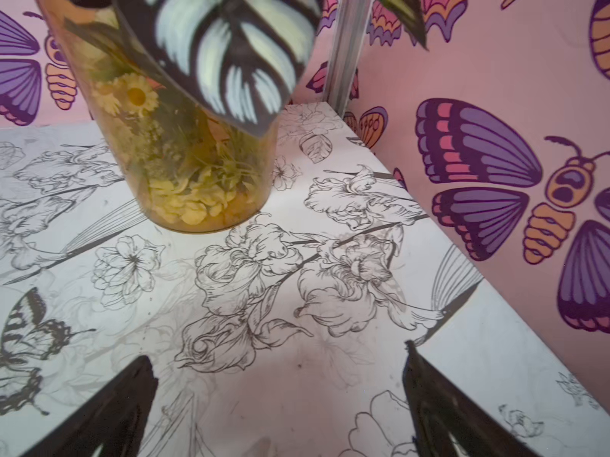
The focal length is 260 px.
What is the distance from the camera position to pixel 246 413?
0.153m

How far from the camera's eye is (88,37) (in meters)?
0.129

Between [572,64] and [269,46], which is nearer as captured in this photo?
[269,46]

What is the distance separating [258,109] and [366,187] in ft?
0.814

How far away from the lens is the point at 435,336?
0.674ft

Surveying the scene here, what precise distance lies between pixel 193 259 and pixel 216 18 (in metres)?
0.177

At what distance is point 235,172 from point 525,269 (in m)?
0.282

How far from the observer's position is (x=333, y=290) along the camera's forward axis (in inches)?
8.52

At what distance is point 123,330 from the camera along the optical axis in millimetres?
168

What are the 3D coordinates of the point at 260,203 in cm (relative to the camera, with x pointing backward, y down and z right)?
(-25.6, -2.4, -4.6)

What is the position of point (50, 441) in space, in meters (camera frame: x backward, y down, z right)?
(-0.055, 0.047, -0.060)

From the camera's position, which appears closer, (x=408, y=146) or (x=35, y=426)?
(x=35, y=426)

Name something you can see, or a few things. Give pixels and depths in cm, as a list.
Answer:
- vase (187, 158): 18.2 cm

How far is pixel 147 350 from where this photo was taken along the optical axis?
0.536ft

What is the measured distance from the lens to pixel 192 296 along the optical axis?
0.192 metres

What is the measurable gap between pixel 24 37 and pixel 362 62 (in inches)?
17.78

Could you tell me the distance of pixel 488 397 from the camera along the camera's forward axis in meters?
0.185

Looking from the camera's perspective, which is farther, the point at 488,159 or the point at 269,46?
the point at 488,159
